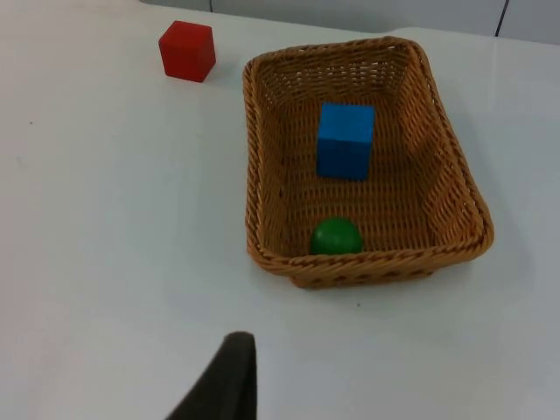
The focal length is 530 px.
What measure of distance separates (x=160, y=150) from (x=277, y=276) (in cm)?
20.8

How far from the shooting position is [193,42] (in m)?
0.620

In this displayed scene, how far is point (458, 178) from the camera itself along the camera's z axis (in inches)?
17.92

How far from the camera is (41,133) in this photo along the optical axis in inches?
23.55

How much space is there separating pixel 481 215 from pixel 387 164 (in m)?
0.136

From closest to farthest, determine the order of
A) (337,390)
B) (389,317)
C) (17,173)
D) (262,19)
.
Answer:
(337,390) < (389,317) < (17,173) < (262,19)

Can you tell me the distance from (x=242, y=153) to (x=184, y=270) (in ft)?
0.513

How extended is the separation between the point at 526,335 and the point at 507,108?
287mm

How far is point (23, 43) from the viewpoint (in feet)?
2.340

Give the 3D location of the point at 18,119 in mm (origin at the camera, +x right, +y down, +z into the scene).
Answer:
(-297, -121, 614)

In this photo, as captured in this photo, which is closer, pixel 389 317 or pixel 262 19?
pixel 389 317

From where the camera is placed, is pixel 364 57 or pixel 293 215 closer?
pixel 293 215

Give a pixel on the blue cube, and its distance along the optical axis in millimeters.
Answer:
(345,141), 485 millimeters

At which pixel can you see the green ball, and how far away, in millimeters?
(336,237), 434 millimeters

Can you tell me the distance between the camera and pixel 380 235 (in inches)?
18.94

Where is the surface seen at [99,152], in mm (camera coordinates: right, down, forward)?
(-193, -78, 577)

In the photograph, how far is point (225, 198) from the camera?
53.1cm

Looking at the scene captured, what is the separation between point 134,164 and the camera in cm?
56.4

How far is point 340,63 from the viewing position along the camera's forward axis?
1.928 ft
